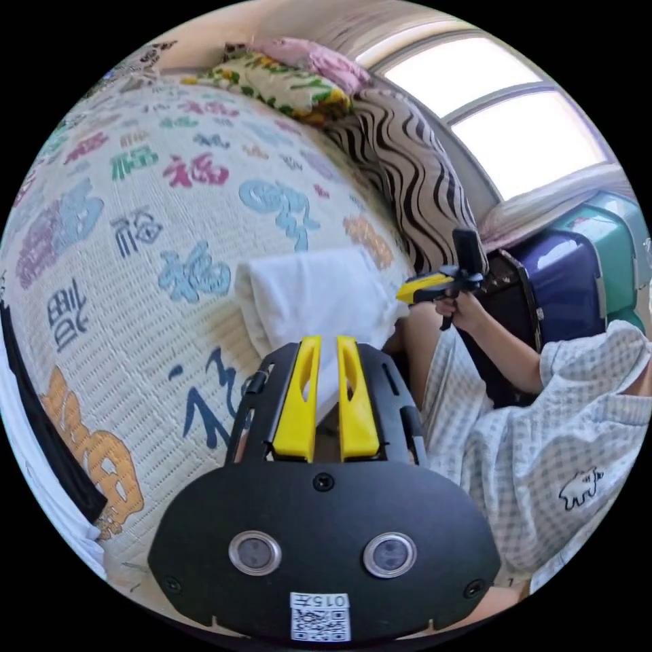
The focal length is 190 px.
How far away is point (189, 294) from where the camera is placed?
0.188 m

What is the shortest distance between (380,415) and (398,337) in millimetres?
512

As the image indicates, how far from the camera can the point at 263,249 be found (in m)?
0.270

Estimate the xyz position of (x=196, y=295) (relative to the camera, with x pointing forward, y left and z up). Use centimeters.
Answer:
(19.4, 16.0, 4.5)

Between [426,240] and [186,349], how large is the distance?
0.777 meters

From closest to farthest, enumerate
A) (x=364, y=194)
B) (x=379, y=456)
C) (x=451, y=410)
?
(x=379, y=456) < (x=451, y=410) < (x=364, y=194)

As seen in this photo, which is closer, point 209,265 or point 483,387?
point 209,265

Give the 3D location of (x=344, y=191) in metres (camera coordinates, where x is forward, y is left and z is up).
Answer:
(0.516, -0.048, 0.458)

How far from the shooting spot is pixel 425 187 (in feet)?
1.774

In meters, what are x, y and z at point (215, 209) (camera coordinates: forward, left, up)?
(0.225, 0.176, 0.190)

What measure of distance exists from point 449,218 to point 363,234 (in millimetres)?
406

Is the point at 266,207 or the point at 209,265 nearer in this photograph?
the point at 209,265

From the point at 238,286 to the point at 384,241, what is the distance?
1.672 feet

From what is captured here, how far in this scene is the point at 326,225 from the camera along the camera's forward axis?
389 mm

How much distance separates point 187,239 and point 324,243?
0.839 ft

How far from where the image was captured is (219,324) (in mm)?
205

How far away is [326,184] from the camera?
453 millimetres

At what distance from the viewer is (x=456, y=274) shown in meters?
0.288

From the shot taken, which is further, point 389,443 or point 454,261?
point 454,261

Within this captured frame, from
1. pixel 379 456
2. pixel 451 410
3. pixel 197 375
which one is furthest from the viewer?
pixel 451 410

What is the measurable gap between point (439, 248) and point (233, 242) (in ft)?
2.264

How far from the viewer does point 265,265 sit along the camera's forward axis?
0.216 meters

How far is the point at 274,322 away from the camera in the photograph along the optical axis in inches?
8.44
